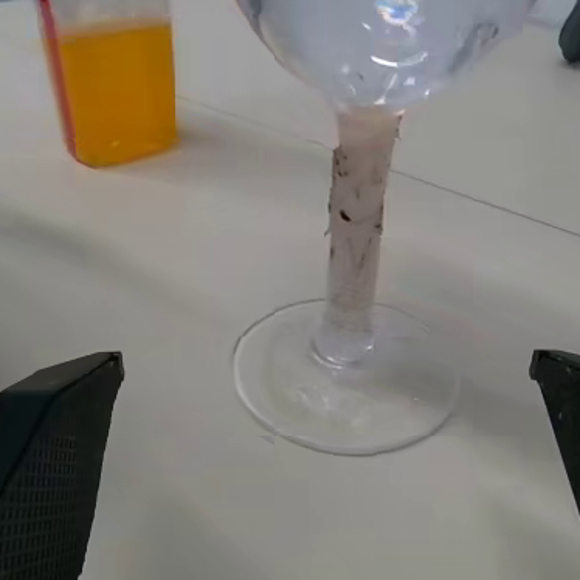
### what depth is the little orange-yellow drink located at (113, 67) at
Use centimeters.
About 29.5 cm.

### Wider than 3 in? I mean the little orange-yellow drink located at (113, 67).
No

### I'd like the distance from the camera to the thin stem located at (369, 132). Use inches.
Estimated at 5.5 in.

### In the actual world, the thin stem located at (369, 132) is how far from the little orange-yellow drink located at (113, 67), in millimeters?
It comes to 199 mm.

